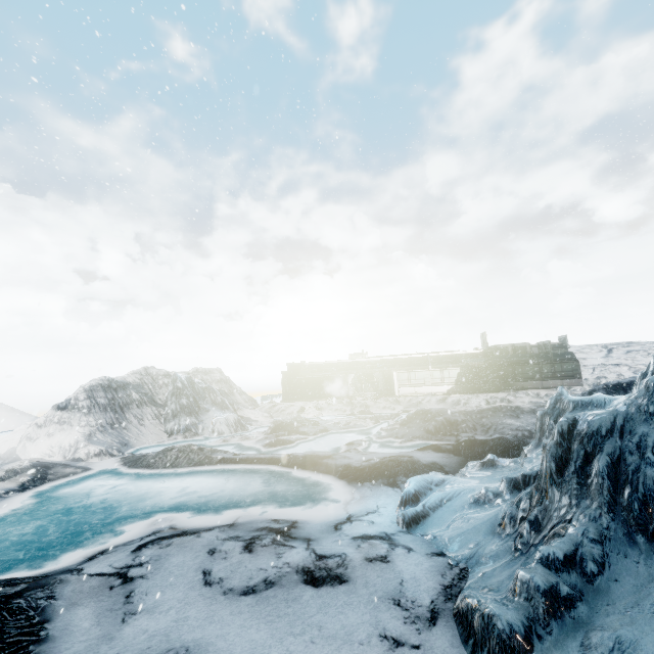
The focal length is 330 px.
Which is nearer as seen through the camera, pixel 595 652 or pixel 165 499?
pixel 595 652

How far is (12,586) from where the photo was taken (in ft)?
22.1

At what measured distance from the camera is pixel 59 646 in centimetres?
556

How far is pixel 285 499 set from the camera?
12406 millimetres

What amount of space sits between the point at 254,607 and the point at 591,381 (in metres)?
40.8

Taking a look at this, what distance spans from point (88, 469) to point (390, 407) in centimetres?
2449

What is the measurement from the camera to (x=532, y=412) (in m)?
20.9

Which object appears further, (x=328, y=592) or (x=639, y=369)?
(x=639, y=369)

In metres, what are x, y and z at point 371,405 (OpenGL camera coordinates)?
(4.59, -8.08, -33.78)

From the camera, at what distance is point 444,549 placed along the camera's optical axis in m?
7.39

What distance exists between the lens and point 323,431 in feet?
78.1

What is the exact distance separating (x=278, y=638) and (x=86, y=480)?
629 inches

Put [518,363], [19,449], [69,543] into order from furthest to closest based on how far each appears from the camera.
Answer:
1. [518,363]
2. [19,449]
3. [69,543]

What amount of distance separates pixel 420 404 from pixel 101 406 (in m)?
27.3

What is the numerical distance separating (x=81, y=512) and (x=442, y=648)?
1367cm

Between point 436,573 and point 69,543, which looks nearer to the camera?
point 436,573

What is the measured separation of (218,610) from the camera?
612 centimetres

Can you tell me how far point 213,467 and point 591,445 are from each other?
1604 cm

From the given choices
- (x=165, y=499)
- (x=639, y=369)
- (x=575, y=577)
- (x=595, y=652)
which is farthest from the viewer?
(x=639, y=369)

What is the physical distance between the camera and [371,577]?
21.6ft

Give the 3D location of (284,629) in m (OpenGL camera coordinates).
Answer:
(-0.72, -5.18, -5.59)

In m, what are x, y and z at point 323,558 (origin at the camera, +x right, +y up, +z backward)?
(-0.08, -5.14, -7.27)

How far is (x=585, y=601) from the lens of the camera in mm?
4344
